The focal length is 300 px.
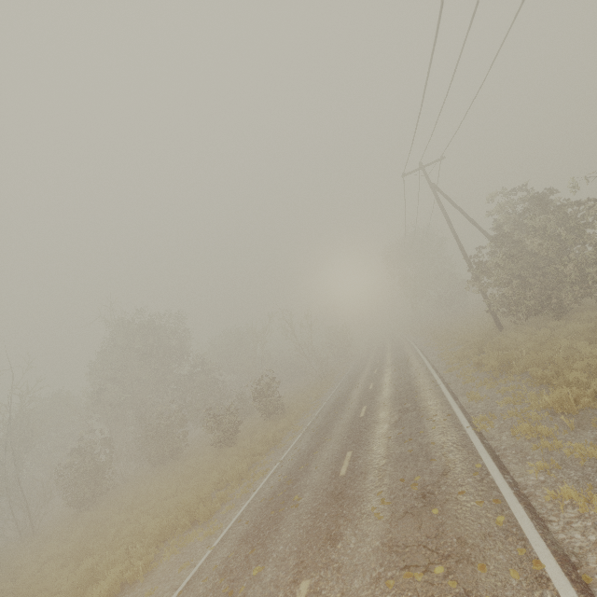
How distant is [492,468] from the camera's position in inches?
239

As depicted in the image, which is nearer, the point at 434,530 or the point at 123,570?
the point at 434,530

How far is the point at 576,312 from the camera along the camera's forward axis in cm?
1360

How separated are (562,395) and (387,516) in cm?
499

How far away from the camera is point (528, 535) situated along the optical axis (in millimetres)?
4285

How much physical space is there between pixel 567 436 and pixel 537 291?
11.2 meters

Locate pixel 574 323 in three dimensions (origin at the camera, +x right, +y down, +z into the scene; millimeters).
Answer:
(11276, 1011, 12211)

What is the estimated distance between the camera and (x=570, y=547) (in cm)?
400

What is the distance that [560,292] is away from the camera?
591 inches

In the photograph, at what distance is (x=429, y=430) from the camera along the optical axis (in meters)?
8.95

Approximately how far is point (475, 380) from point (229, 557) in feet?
34.6

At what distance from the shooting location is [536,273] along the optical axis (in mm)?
15328

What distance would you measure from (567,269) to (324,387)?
20325mm

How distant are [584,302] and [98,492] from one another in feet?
103

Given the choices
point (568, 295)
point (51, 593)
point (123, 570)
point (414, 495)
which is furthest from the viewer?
point (568, 295)

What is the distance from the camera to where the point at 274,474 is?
1123 cm

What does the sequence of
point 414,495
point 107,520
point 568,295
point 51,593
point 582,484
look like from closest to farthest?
point 582,484 < point 414,495 < point 51,593 < point 568,295 < point 107,520

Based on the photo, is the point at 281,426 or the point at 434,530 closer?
the point at 434,530

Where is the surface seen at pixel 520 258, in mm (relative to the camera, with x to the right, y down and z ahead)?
(11424, -2036, 15328)

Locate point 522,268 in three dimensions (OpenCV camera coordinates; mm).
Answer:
(12060, -1630, 16047)

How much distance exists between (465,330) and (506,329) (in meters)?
5.11

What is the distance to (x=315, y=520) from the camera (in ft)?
22.3
